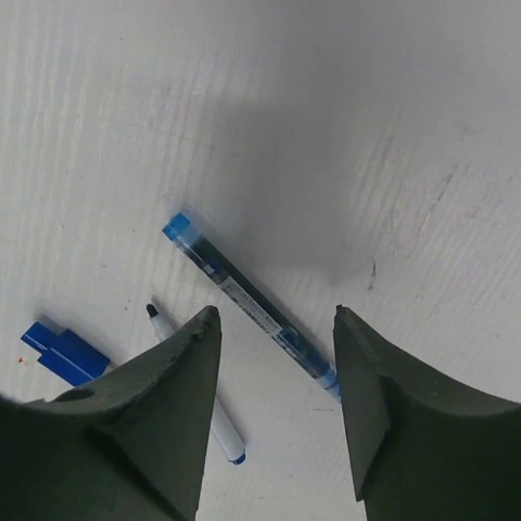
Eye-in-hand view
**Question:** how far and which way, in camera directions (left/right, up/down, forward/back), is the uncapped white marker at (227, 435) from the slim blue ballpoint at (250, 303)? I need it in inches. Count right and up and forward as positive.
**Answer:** -0.5, -2.5, 1.2

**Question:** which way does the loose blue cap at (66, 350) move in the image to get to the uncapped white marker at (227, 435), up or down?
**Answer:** down

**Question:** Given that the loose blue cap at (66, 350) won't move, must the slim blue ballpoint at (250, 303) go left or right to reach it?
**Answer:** left

